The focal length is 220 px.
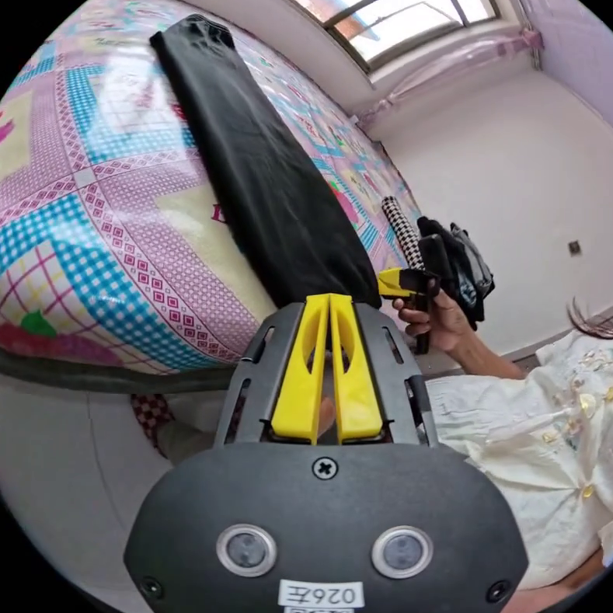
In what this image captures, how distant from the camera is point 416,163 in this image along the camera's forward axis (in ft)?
4.630

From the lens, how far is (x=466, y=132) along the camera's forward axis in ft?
3.477

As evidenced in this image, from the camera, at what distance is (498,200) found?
959 millimetres

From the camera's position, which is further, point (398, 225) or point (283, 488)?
point (398, 225)

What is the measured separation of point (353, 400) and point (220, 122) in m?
0.282

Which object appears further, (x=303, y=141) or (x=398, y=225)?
(x=398, y=225)

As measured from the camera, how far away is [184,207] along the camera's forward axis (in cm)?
15.2

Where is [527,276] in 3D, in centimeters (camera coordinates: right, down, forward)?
(127.1, -17.3, 84.2)

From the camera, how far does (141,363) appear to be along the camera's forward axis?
0.137 metres

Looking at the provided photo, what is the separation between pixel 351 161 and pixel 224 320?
719 mm

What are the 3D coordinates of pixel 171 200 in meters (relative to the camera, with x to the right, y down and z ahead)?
(-0.110, -0.082, 0.145)

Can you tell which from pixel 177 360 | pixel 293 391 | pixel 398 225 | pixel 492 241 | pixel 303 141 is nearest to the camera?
pixel 293 391

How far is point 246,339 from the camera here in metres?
0.170

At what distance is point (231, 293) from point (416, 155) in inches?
78.74

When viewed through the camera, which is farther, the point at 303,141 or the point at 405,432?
the point at 303,141

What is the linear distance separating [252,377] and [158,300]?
8.9 centimetres

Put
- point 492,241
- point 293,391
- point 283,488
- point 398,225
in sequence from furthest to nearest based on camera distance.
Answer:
point 492,241, point 398,225, point 293,391, point 283,488

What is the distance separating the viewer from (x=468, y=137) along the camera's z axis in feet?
3.461

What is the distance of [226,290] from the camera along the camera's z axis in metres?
0.159

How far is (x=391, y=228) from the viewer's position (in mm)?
617

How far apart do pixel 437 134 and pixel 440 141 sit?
0.095 m

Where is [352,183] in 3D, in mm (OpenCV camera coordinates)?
(111, -315, 498)

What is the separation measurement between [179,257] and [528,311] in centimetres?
151.0
